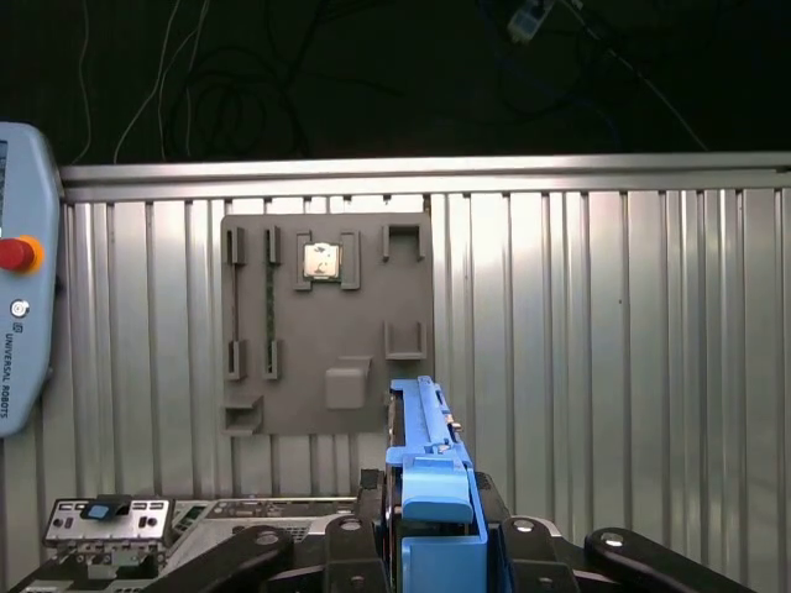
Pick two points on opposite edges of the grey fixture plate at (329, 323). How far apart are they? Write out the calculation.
Physical span: about 21.9 cm
Edge pixels: (325, 214), (330, 435)
Span in the image = sqrt((330 - 325)^2 + (435 - 214)^2) = 221 px
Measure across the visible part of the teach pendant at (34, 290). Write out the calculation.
Physical span: about 26.2 cm
Edge pixels: (34, 129), (34, 405)
Span in the image = 405 - 129 = 276 px
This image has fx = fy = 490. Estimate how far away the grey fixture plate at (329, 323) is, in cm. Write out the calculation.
Depth = focal length * physical span / span in the image = 490 * 21.9 / 221 = 48.6 cm
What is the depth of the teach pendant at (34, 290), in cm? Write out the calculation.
Depth = focal length * physical span / span in the image = 490 * 26.2 / 276 = 46.5 cm
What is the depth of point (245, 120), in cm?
132.1
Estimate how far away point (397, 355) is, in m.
0.446
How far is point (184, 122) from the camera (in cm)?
132.2
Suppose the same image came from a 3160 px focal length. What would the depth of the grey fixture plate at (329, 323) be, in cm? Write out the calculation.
Depth = focal length * physical span / span in the image = 3160 * 21.9 / 221 = 313.1 cm
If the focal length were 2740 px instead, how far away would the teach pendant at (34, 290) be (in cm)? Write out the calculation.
Depth = focal length * physical span / span in the image = 2740 * 26.2 / 276 = 260.1 cm
